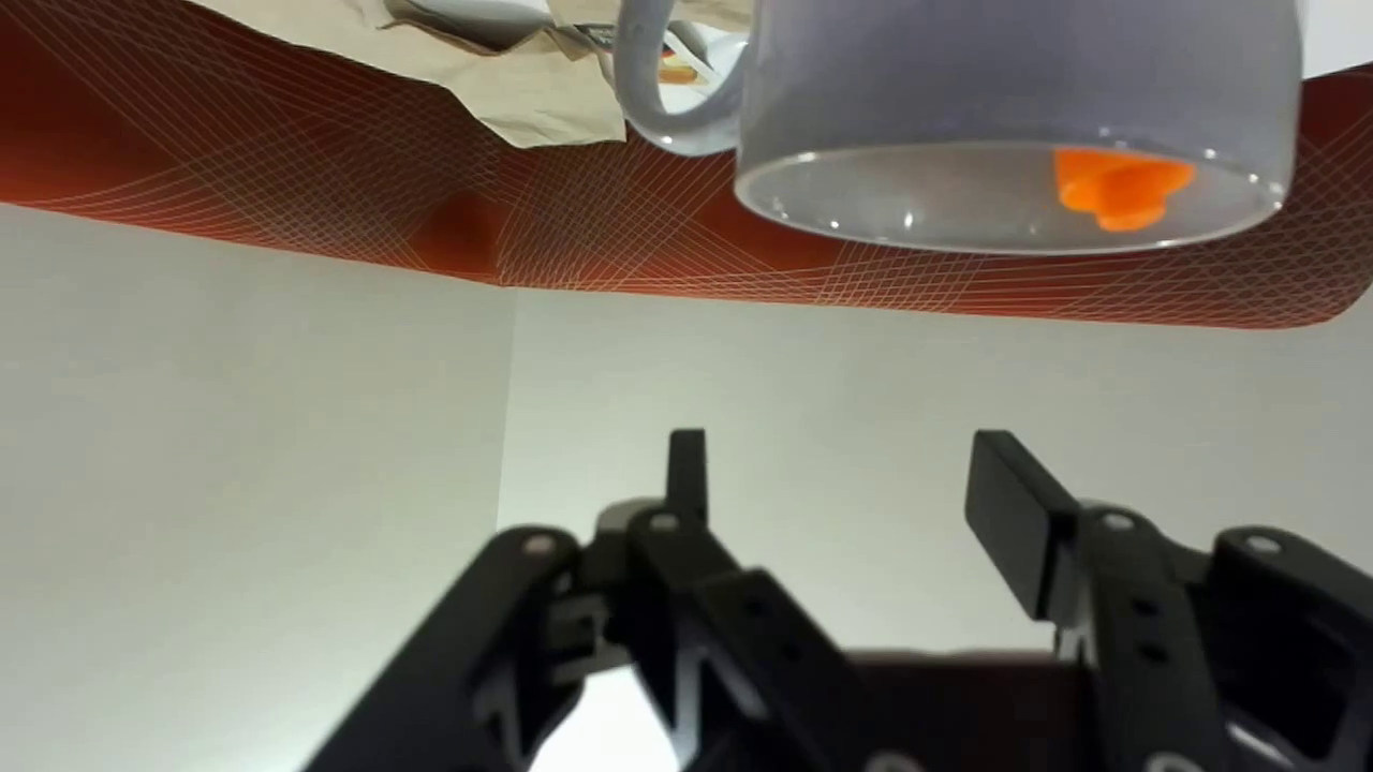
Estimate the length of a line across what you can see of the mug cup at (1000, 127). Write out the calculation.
Actual span ≈ 12.9 cm
Endpoints: (634, 127), (1296, 127)
Span in pixels = 1296 - 634 = 662 px
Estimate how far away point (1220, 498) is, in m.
1.135
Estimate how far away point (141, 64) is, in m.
0.887
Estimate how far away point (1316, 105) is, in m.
0.857
